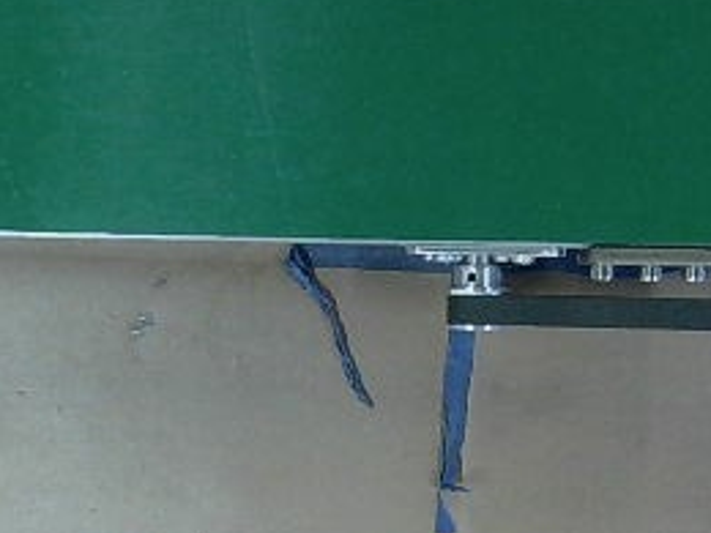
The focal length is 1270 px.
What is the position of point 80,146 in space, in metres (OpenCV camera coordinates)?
(-0.085, -0.037, 0.400)

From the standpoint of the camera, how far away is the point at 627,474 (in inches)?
18.18

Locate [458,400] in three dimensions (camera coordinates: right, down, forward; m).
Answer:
(0.038, 0.049, 0.465)

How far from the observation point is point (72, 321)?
0.470 metres

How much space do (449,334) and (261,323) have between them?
0.069 metres

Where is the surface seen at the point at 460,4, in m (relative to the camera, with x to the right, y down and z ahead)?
(0.032, -0.079, 0.398)

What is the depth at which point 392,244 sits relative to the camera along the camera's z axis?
15.70 inches

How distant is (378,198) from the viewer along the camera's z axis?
15.62 inches

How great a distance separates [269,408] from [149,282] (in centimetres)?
6.4

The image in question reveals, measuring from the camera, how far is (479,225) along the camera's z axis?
39.5 centimetres

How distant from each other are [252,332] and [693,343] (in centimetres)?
16.0

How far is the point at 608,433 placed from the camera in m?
0.462

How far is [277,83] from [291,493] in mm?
155

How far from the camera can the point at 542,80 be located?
0.396 metres

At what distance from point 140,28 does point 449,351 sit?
0.158 meters

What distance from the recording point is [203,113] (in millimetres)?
400

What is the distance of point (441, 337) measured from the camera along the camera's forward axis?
0.465 meters

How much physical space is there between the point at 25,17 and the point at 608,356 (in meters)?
0.230
